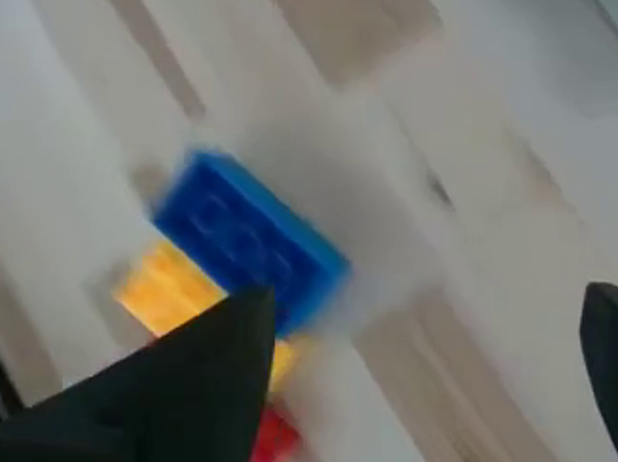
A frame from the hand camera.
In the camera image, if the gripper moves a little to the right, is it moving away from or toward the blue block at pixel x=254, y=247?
Away from

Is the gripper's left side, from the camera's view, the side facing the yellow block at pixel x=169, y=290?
Yes

